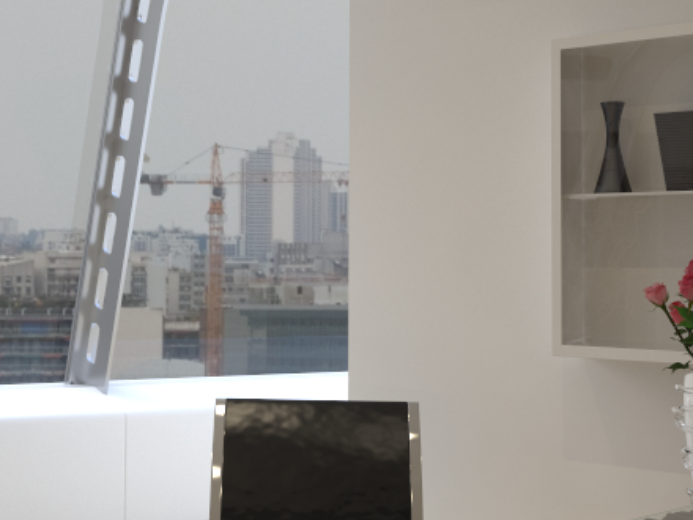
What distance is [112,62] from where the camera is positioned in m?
6.89

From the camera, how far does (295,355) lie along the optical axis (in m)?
8.14

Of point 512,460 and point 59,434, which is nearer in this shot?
point 512,460

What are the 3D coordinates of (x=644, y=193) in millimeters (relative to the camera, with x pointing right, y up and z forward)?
(817, 188, 3987)

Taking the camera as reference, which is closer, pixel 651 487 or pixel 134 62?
pixel 651 487

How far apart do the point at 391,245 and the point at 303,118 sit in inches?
120

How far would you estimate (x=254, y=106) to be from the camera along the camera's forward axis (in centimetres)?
747

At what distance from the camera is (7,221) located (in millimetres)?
6797

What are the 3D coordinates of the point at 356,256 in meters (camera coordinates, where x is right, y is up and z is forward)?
(0.03, 0.01, 4.84)

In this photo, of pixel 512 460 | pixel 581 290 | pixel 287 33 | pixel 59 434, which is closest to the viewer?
pixel 581 290

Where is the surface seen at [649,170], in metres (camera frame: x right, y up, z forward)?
(0.83, 0.25, 3.98)

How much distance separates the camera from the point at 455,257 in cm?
458

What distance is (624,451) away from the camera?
4.21 metres

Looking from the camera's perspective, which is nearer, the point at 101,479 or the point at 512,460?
the point at 512,460

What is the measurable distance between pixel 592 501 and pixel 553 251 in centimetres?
75

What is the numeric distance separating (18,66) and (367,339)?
271 centimetres

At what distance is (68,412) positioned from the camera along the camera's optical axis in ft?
22.1

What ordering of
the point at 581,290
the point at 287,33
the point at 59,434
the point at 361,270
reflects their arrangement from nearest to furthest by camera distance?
the point at 581,290 → the point at 361,270 → the point at 59,434 → the point at 287,33

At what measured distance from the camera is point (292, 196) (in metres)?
7.79

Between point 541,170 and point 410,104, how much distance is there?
549mm

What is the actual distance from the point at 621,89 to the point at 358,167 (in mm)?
1097

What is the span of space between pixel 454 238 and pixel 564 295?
0.55 m

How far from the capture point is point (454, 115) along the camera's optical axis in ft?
15.1
